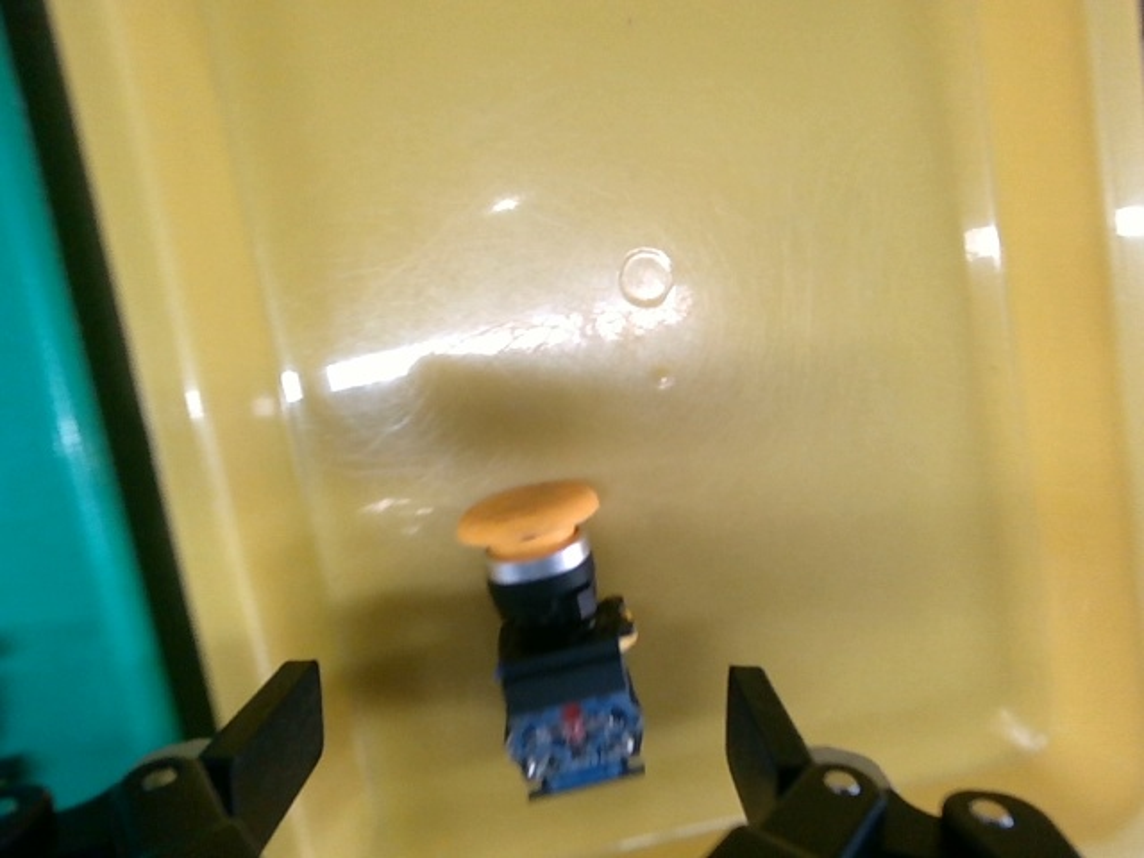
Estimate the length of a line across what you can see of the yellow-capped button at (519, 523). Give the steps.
Physical span ≈ 4.1 cm
Endpoints: (458, 536), (598, 508)
Span in pixels = √((598 − 458)² + (536 − 508)²) = 143 px
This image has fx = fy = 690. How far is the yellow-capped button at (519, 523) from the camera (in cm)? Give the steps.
Distance = focal length × physical span / span in pixels = 690 × 4.1 / 143 = 19.8 cm
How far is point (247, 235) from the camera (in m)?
0.19
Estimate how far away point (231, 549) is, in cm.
17.8
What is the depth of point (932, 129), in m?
0.20
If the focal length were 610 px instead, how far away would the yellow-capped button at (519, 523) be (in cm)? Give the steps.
Distance = focal length × physical span / span in pixels = 610 × 4.1 / 143 = 17.5 cm
